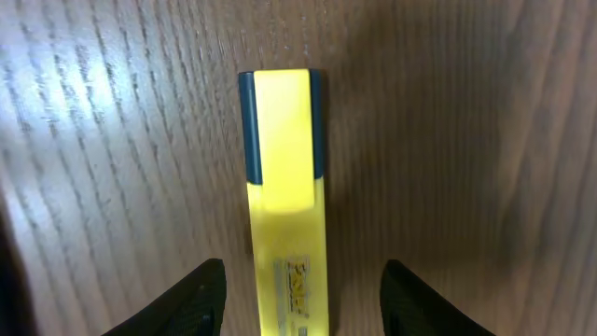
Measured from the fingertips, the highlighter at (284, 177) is 3 cm away.
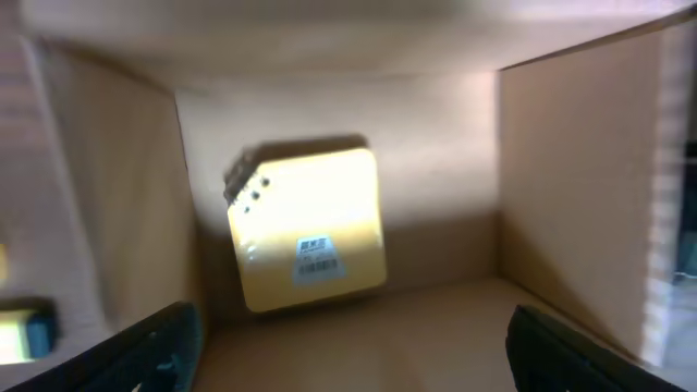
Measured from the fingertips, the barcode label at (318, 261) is 10 cm away.
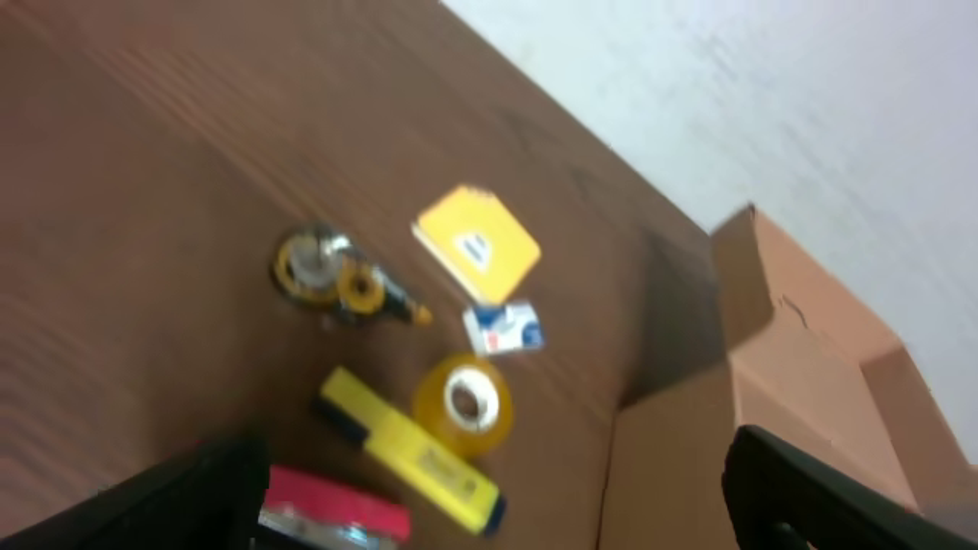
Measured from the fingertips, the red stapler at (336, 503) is 15 cm away.
